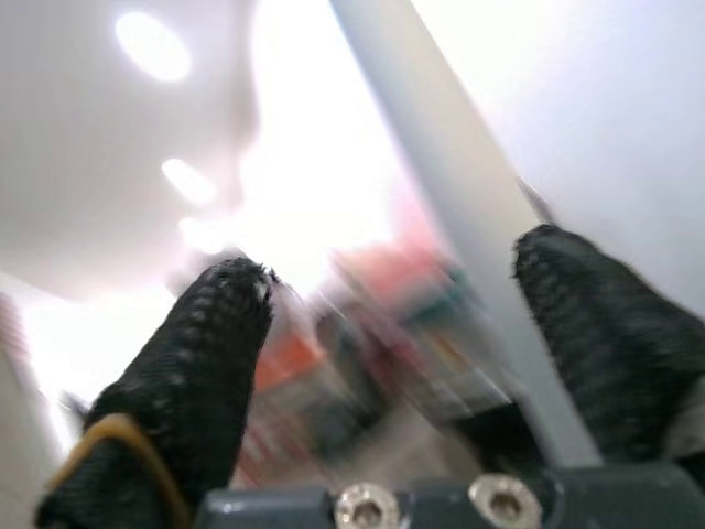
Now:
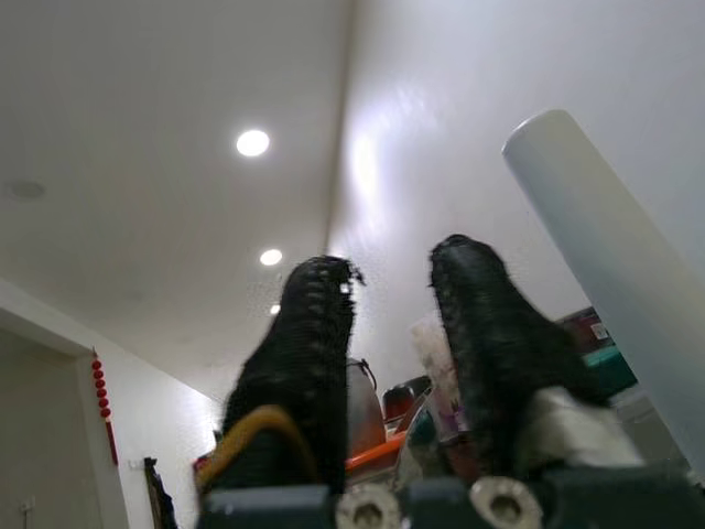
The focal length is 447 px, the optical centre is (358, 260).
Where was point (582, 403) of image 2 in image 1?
on the gripper
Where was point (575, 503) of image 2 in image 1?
on the gripper
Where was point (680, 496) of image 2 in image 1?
on the gripper
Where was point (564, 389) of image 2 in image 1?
on the gripper
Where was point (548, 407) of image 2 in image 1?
on the gripper
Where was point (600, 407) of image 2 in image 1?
on the gripper
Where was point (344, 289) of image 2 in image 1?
on the gripper
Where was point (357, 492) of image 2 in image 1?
on the gripper
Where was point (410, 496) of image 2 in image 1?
on the gripper
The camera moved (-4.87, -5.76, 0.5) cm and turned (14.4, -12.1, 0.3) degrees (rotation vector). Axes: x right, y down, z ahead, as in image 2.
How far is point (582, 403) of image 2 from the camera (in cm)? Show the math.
Same point in image 1: it moves with the camera, so can't triangulate
Depth by eye ≈ 7.2 cm
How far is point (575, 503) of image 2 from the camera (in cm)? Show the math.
Same point in image 1: it moves with the camera, so can't triangulate
Depth by eye ≈ 5.6 cm
